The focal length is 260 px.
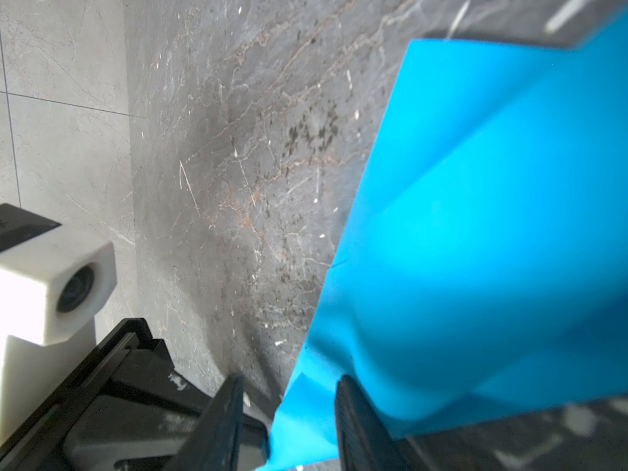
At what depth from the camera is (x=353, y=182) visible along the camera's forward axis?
90mm

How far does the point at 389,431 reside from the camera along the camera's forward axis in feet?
0.266

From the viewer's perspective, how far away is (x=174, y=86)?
23.5cm

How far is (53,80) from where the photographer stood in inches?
17.66

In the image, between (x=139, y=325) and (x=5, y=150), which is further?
(x=5, y=150)

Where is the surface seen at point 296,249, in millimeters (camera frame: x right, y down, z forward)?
(-8, 6, 115)

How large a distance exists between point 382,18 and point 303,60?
3.5 centimetres

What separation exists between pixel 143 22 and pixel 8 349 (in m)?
0.390

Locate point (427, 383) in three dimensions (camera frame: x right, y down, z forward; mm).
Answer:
(29, 37, 73)

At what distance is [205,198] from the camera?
0.194 metres

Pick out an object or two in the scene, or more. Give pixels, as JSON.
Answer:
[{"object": "paper", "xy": [501, 224]}]

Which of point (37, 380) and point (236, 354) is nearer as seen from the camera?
point (37, 380)

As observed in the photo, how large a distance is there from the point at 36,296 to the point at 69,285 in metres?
0.012

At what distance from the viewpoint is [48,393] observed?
0.350 feet

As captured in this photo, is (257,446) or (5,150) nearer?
(257,446)

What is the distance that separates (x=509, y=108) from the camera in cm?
5.7

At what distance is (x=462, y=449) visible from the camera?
0.070m

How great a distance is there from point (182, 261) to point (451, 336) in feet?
0.807
